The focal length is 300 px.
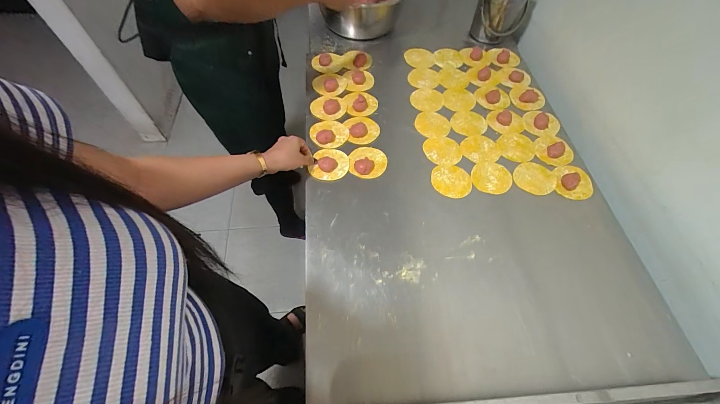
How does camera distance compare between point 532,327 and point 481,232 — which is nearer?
point 532,327

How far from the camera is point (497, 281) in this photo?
524 millimetres

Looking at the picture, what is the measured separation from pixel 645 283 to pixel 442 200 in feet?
1.237

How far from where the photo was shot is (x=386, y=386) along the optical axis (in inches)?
17.65

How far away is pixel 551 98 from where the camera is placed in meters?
0.861

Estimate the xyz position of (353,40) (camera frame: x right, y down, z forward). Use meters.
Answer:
(-0.018, -0.453, 0.855)

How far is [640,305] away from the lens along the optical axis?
516 mm

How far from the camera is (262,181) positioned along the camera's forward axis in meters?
1.406

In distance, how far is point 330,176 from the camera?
62.2cm

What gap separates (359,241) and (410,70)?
481mm

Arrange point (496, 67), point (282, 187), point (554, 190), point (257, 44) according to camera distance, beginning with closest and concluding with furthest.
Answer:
point (554, 190)
point (496, 67)
point (257, 44)
point (282, 187)

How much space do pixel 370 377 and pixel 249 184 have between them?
1.168m

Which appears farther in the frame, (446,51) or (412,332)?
(446,51)

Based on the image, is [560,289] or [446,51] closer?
[560,289]

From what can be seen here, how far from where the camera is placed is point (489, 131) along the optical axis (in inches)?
27.25

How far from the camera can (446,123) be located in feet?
2.321

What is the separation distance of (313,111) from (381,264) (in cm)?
40.0

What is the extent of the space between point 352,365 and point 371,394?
0.047 meters

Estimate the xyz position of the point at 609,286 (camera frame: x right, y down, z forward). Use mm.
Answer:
(433, 147, 530)

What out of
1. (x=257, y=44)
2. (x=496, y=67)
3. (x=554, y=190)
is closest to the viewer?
(x=554, y=190)

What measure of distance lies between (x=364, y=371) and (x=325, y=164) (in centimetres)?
38.5

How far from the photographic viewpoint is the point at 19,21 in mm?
1161

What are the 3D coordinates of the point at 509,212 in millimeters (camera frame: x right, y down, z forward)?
(289, 21, 587)
